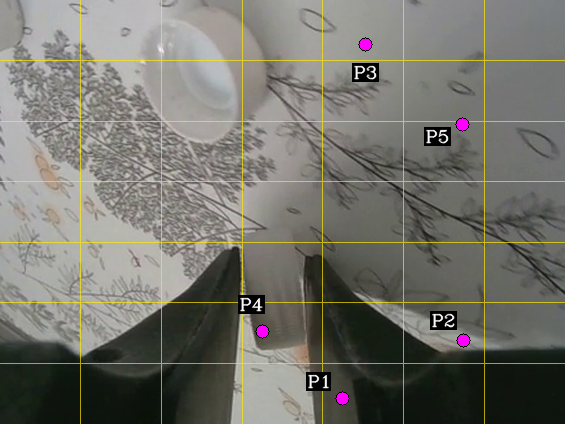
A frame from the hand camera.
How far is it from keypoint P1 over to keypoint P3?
7.1 centimeters.

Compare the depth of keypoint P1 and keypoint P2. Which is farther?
Keypoint P2.

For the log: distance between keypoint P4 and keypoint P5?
7.6 centimeters.

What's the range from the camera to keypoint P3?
10.6 centimeters.

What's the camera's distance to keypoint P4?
14.1 centimeters.

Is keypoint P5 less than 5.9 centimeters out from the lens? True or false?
False.

